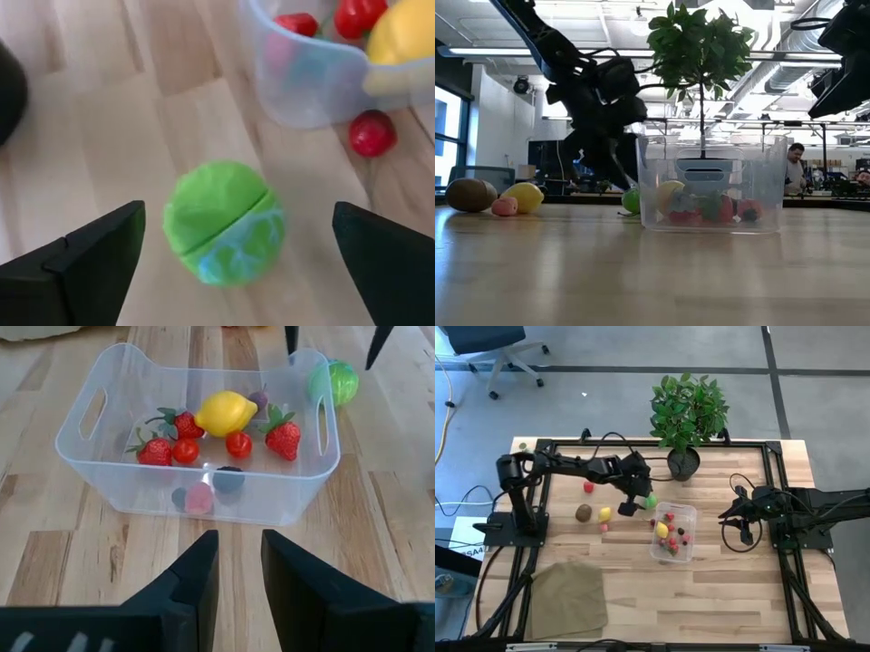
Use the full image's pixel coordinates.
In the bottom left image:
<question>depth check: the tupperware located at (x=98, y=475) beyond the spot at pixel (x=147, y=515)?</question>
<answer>No</answer>
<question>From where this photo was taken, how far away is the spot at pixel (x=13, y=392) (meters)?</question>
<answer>0.37</answer>
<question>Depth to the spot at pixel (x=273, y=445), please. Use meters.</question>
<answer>0.29</answer>
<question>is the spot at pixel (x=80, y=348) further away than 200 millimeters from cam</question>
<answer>Yes</answer>
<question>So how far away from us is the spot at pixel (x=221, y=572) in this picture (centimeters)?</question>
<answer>24</answer>
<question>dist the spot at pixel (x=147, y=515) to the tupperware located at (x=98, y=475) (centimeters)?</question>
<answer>7</answer>
